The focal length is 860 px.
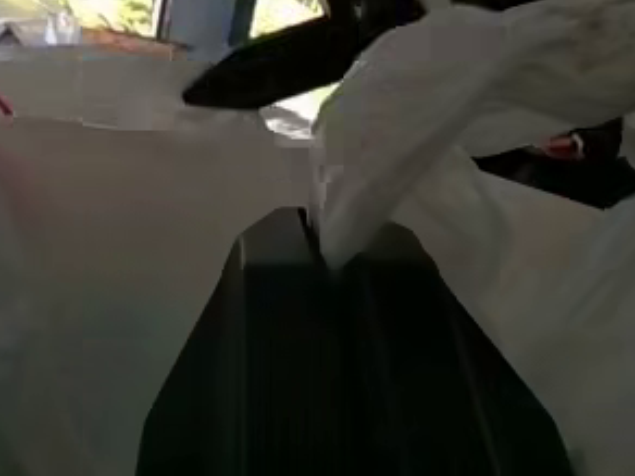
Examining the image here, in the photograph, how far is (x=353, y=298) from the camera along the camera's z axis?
0.250 ft

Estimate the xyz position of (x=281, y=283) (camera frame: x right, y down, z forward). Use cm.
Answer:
(-0.3, 0.4, 7.6)

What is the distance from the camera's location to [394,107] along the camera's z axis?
0.291ft

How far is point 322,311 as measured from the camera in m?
0.07

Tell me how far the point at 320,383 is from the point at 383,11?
0.735 feet

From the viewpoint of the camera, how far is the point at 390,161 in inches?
3.36

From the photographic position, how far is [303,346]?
7.1 centimetres

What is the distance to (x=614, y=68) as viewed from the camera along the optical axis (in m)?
0.10

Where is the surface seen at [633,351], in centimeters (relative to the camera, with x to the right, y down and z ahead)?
(4.3, 1.5, 12.6)

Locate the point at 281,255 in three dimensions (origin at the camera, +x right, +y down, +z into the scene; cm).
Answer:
(-0.3, 0.2, 8.0)

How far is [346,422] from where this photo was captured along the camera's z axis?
0.07 metres

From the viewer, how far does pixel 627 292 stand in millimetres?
129

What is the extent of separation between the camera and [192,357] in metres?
0.07
